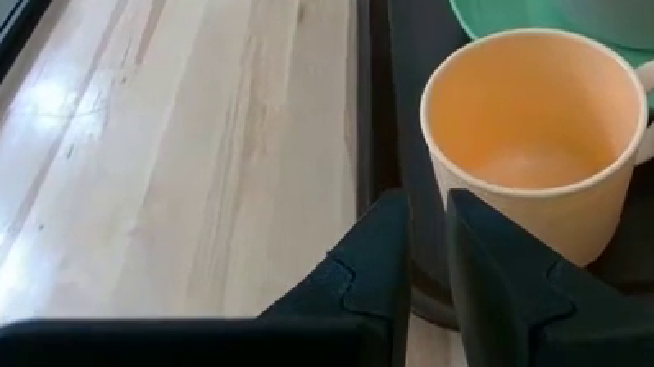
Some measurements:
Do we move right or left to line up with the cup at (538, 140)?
Right.
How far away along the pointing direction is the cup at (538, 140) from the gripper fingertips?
15.0 cm.
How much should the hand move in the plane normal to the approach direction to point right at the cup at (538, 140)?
Right: 6.5 cm, then down: 4.2 cm.
